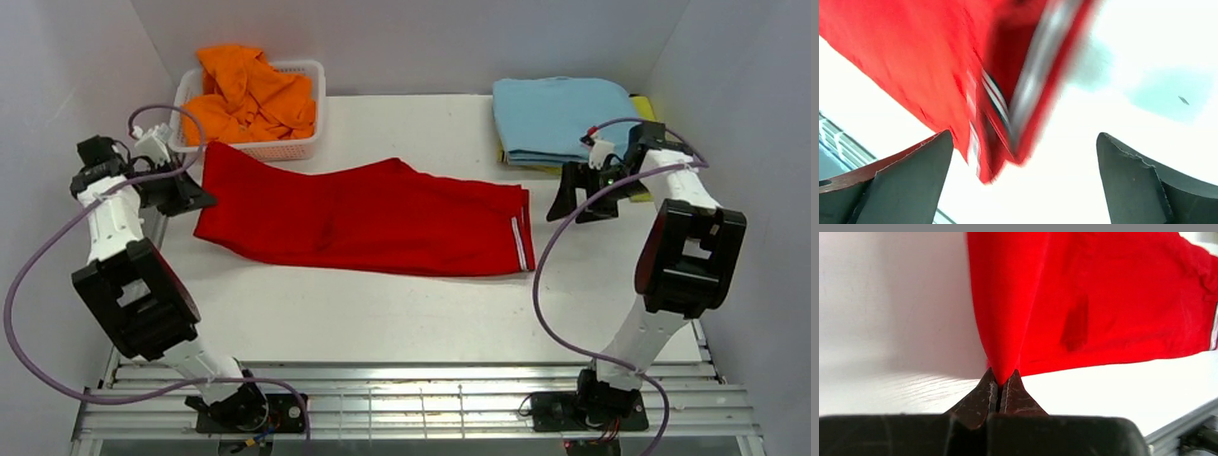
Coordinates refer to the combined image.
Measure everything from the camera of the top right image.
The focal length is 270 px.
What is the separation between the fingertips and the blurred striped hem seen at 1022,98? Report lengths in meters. Close to 0.047 m.
